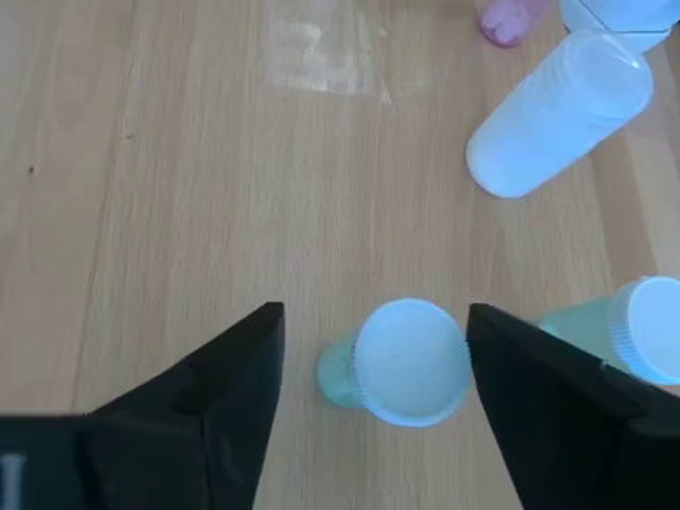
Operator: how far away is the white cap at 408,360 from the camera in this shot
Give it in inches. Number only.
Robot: 3.8
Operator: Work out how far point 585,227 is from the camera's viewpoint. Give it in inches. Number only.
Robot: 7.5
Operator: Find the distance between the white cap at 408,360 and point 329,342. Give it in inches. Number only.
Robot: 2.5
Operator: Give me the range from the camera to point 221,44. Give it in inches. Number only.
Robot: 7.2
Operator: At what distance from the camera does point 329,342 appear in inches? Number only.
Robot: 6.1
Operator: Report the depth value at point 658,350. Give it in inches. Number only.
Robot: 4.3
